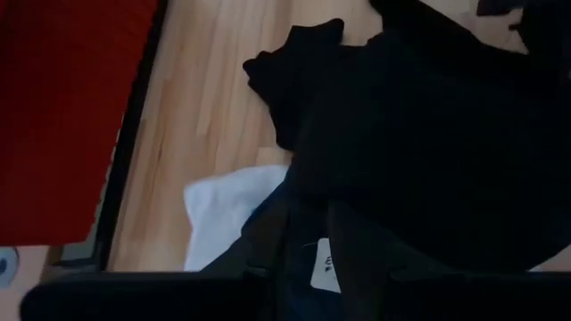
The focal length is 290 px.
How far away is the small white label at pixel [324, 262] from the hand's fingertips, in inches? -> From the end effector fingertips to the small white label at pixel [324, 262] it is 7.4 in.
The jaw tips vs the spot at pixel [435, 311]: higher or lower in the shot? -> The jaw tips are higher in the shot.
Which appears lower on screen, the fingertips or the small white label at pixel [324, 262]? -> The small white label at pixel [324, 262] is lower in the shot.
